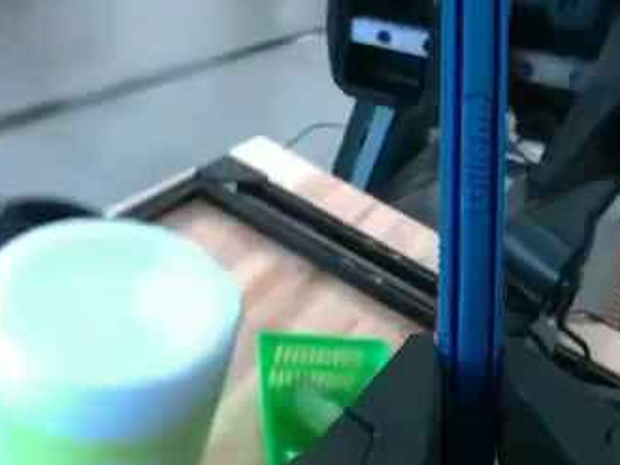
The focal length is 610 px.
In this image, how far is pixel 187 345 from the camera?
0.261 meters

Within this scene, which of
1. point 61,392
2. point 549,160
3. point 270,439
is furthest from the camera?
point 270,439

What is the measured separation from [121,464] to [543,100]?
8.98 inches

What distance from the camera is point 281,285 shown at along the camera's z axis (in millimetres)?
635

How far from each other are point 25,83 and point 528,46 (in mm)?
2660

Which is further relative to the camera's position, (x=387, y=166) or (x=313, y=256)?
(x=387, y=166)

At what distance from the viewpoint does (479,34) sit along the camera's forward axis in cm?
9.1

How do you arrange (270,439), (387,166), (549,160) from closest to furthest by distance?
(549,160) → (270,439) → (387,166)

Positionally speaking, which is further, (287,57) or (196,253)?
(287,57)

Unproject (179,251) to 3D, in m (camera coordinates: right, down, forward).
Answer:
(-0.061, 0.009, 0.306)

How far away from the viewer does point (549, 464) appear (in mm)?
67

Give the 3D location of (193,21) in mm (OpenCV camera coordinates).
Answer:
(-625, -1162, 3585)

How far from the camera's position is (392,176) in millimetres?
2175

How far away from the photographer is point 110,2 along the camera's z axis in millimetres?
3465

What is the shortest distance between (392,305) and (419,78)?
1.352 ft

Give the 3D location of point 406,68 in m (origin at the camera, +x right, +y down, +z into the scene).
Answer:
(0.043, -0.072, 0.268)

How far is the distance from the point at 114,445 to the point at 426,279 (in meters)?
0.476

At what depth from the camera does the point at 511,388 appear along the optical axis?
0.081 meters

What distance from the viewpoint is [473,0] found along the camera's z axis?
0.300 feet

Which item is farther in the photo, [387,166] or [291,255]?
[387,166]

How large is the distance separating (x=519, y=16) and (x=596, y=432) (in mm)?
204

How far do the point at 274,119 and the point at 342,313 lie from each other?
240.7cm

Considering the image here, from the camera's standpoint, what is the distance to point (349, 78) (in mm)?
276
